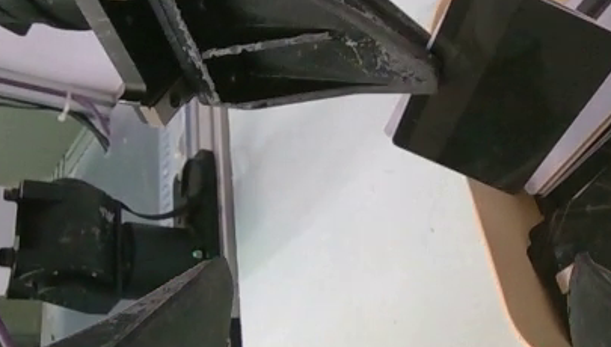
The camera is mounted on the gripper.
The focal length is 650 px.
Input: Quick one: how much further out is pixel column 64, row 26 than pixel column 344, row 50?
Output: ~3.3 cm.
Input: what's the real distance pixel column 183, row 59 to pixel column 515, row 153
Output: ~11.9 cm.
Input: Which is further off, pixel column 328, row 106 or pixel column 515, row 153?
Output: Pixel column 328, row 106.
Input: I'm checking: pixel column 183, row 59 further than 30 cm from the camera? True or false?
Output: False.
